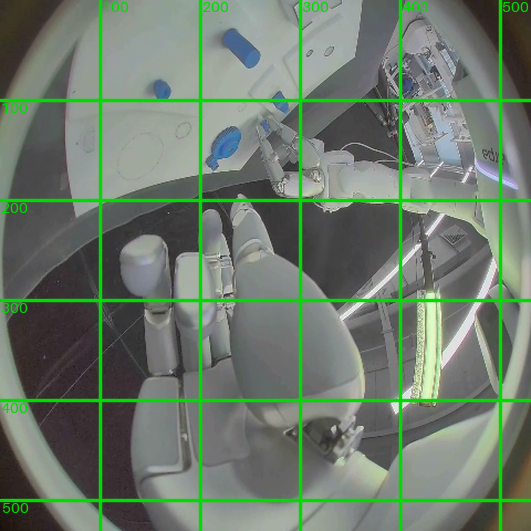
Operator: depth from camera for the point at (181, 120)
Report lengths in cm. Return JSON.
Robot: {"result_cm": 13.6}
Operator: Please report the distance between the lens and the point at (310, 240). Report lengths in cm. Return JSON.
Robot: {"result_cm": 113.6}
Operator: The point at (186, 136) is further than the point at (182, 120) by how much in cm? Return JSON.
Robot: {"result_cm": 2.8}
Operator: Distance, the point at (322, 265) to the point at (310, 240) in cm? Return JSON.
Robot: {"result_cm": 20.4}
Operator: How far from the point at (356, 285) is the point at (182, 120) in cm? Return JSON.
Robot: {"result_cm": 145.4}
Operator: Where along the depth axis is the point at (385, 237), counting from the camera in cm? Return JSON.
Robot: {"result_cm": 104.3}
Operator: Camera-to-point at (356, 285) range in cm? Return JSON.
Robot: {"result_cm": 118.8}
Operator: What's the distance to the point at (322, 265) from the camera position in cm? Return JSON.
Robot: {"result_cm": 118.6}
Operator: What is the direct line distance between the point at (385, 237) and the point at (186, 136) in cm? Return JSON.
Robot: {"result_cm": 149.2}
